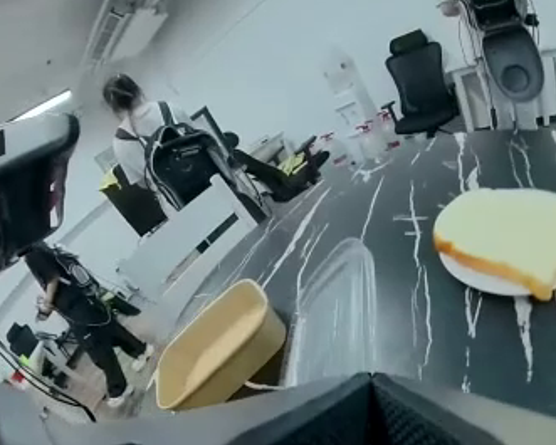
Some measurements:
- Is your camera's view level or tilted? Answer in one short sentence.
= The view is clearly tilted, with the room appearing at a slant.
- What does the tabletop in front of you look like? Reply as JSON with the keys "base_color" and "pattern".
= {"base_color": "dark grey", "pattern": "white marble-like veins"}
- Figure out whether the spot at pixel (343, 309) or the spot at pixel (291, 51) is nearer the camera.
= spot at pixel (343, 309)
- what depth is the bread slice at (511, 232) at
In metres, please. Number only.
= 0.15
- Let me know whether the spot at pixel (471, 104) is farther from the camera than 3.3 meters. True or false?
= false
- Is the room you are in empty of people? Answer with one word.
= No
- Of the spot at pixel (219, 182) and the spot at pixel (367, 140), which one is farther from the camera?
= spot at pixel (367, 140)
